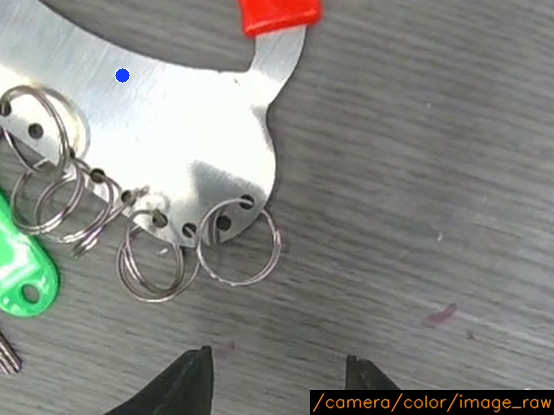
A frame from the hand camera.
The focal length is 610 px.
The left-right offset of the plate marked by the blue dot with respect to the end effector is 4.0cm left.
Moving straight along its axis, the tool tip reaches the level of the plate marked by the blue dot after 6.3cm.
